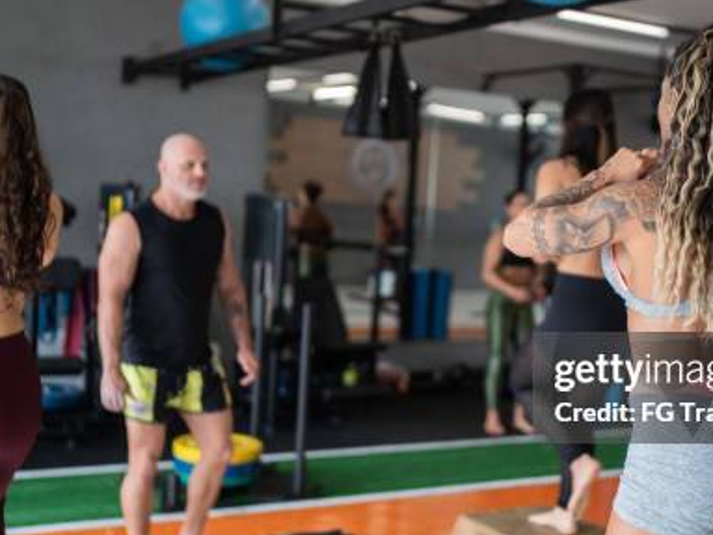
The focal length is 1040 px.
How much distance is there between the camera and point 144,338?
355 centimetres

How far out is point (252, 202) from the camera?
5.95 meters

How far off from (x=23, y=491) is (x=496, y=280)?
2992 mm

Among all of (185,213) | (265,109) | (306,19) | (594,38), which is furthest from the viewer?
(594,38)

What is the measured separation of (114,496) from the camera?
4.77 metres

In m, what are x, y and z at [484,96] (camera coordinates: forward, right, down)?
(8.79, 1.10, -1.46)

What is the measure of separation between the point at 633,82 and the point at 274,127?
3287mm

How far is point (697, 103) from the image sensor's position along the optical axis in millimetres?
1673

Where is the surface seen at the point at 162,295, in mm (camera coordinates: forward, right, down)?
(3548, -649, 94)

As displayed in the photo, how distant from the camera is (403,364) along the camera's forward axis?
27.4 feet

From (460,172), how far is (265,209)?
391 cm

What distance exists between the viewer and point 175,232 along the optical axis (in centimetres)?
355

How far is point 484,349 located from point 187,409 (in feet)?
18.0

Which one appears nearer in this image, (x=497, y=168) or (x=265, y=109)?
(x=265, y=109)

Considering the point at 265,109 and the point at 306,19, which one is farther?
the point at 265,109

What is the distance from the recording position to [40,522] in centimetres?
433

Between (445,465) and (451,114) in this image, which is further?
(451,114)

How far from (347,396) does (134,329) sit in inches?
161

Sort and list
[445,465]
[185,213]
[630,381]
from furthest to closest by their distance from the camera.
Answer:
1. [445,465]
2. [185,213]
3. [630,381]

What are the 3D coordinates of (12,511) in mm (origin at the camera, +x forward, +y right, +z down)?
(4455, -1434, 1018)

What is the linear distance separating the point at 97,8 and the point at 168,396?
12.9 feet

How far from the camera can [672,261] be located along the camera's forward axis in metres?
1.69

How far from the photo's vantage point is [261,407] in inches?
258
